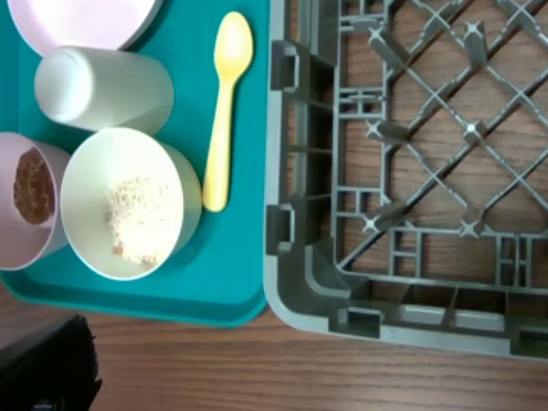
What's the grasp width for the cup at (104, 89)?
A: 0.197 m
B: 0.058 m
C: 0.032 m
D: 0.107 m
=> B: 0.058 m
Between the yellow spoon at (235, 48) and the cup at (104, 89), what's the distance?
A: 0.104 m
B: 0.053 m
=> A: 0.104 m
